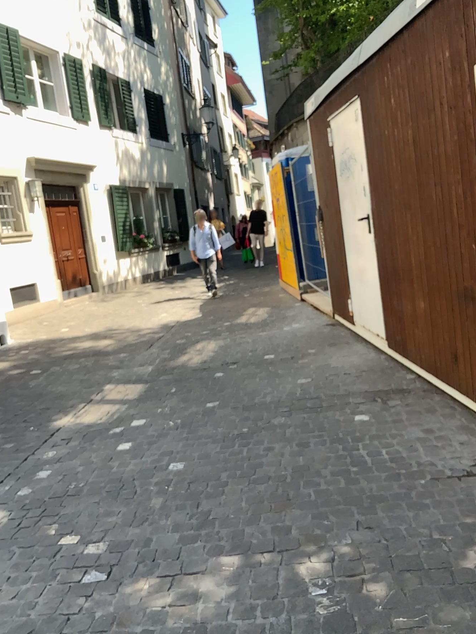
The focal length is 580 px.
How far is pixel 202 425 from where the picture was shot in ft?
13.3

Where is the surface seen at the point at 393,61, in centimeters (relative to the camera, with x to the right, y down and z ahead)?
(100, -164, 374)

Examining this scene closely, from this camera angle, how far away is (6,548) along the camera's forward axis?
2.79 m

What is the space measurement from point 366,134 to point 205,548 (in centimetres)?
335

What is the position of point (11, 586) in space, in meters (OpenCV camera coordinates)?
(-0.96, 1.15, 2.46)

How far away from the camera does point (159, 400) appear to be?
4.81 meters

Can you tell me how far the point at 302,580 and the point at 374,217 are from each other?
3063mm

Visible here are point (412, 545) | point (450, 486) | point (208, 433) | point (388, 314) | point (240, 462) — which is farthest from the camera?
point (388, 314)

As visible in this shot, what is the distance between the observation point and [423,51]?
327 centimetres

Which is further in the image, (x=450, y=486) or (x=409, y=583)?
(x=450, y=486)

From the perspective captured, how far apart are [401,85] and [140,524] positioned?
9.80ft

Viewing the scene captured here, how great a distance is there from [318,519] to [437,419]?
4.19 ft

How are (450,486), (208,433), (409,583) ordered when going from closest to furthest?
1. (409,583)
2. (450,486)
3. (208,433)

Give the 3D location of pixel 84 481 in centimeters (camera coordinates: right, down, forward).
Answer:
(-90, 96, 340)

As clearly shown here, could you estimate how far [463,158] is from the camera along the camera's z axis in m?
3.00

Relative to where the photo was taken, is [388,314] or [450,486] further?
[388,314]

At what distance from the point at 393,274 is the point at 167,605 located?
9.70ft

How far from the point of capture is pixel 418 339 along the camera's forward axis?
4096 millimetres

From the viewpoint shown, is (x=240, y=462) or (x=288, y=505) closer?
(x=288, y=505)

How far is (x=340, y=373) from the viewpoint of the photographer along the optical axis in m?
4.74

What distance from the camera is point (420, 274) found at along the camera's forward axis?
12.5 ft

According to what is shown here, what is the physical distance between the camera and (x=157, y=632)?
79.9 inches

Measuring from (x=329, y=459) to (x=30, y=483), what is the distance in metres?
1.79
